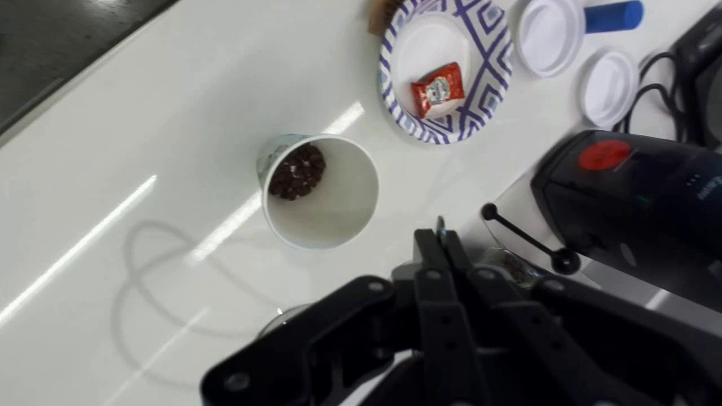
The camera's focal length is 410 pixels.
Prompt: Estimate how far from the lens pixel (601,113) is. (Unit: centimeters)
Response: 52.0

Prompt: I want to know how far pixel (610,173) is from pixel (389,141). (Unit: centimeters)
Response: 23.8

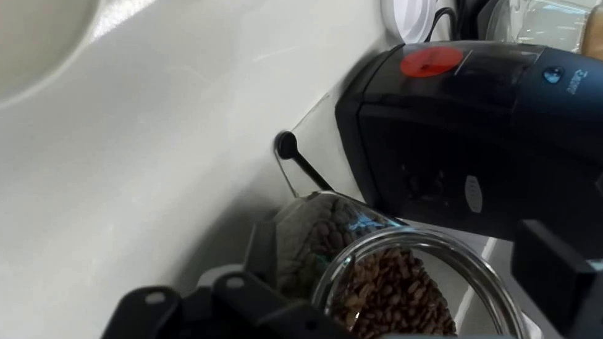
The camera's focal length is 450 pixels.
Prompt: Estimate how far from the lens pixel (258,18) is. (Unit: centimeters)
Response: 31.3

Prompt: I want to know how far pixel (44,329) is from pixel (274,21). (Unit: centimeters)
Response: 23.6

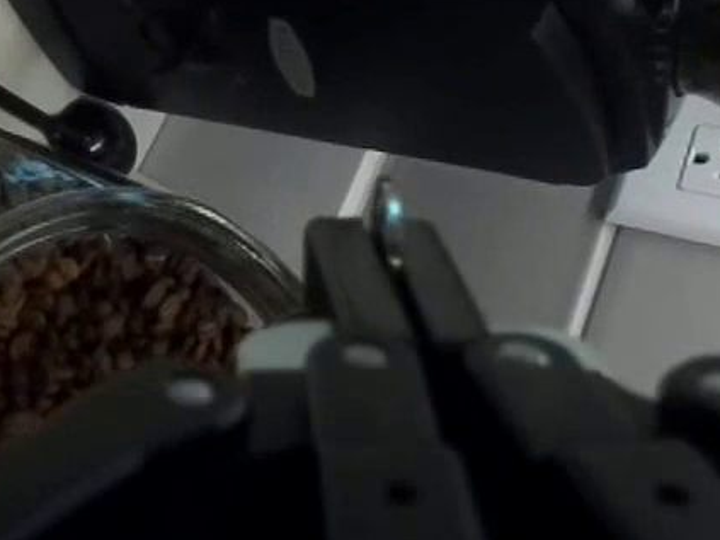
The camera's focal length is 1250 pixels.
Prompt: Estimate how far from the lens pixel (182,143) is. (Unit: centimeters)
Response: 56.6

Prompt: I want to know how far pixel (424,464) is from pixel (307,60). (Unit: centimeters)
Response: 32.1

